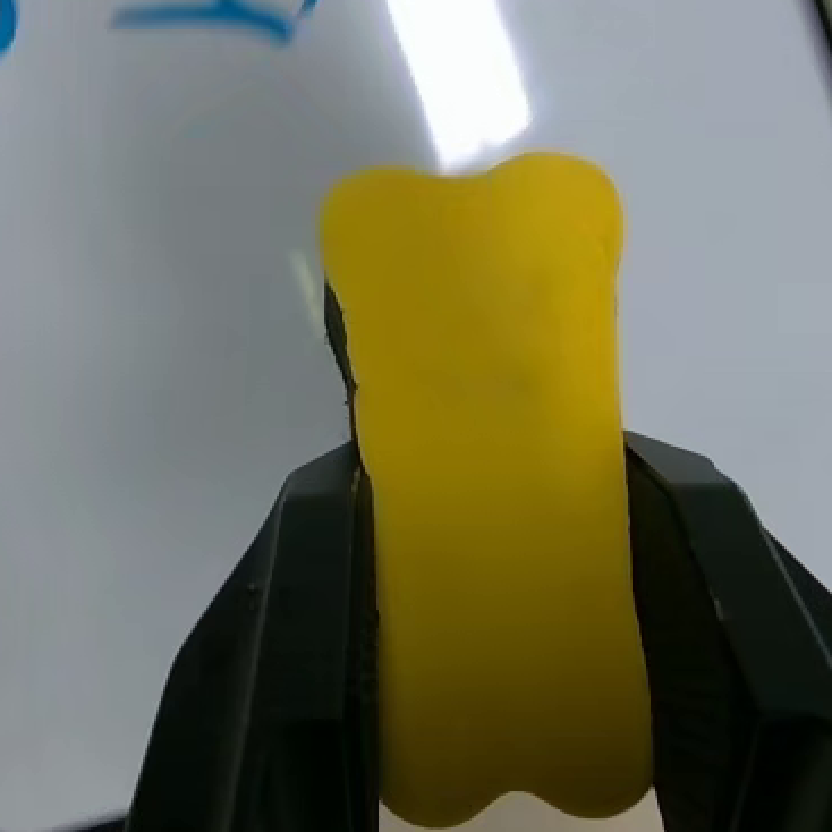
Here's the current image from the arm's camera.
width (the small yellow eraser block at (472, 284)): 2.2 centimetres
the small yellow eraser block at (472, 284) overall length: 5.6 centimetres
